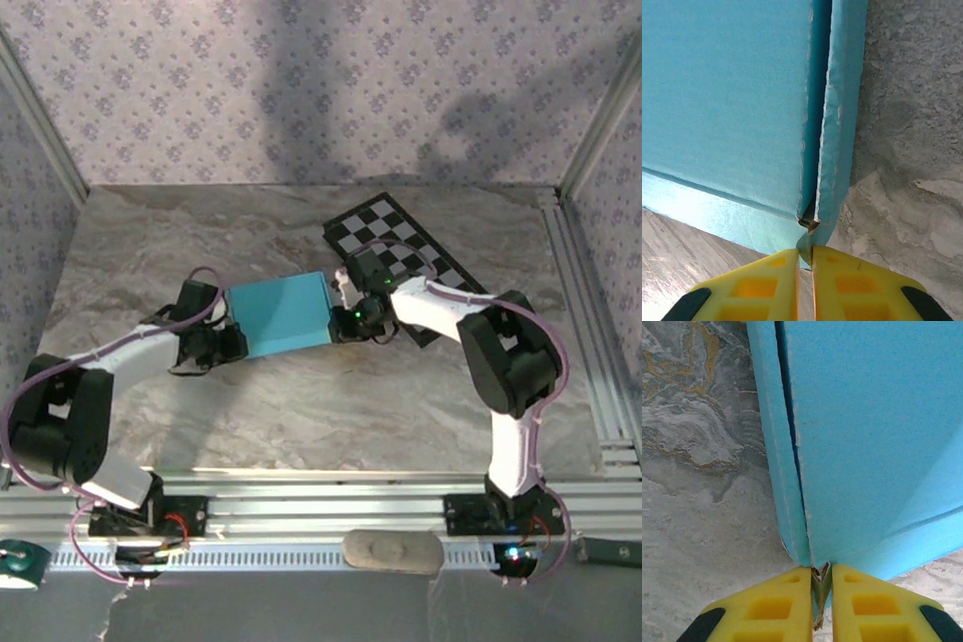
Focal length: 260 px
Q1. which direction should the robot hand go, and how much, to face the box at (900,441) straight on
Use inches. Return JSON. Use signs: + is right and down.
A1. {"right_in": 1.1, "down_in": -1.7}

